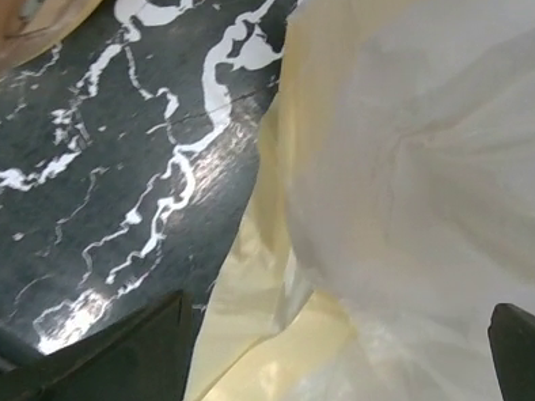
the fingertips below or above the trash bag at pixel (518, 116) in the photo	Below
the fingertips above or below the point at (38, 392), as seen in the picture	Above
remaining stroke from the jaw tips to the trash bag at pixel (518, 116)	7.0 centimeters
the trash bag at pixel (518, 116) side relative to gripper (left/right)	Right
